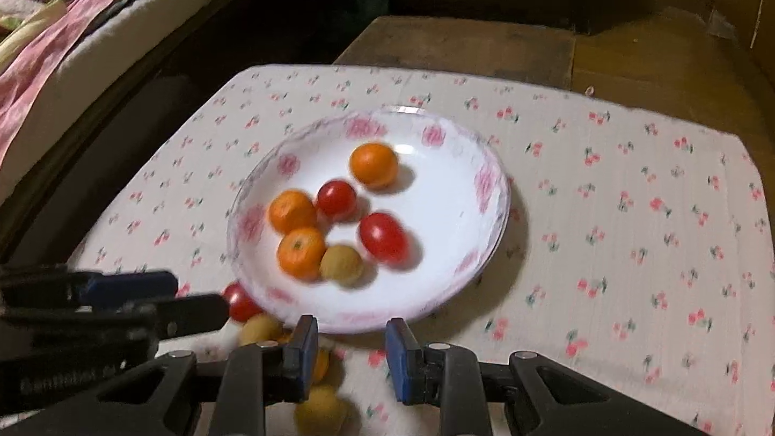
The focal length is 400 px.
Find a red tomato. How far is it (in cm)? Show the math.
Pixel: (382, 237)
Endpoints: (367, 216), (403, 262)
Apparent size = sqrt((403 - 367)**2 + (262 - 216)**2) = 58 px
Physical size ~ 3.6 cm
Distance from the camera = focal length * physical size / apparent size = 400 * 3.6 / 58 = 24.8 cm
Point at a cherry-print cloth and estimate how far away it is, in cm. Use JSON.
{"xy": [630, 268], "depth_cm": 20.9}
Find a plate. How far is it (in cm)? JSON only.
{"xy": [448, 196], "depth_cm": 27.1}
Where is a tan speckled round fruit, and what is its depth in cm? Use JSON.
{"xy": [320, 416], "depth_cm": 19.1}
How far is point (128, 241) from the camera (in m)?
0.334
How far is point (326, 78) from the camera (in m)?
0.413
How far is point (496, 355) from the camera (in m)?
0.205
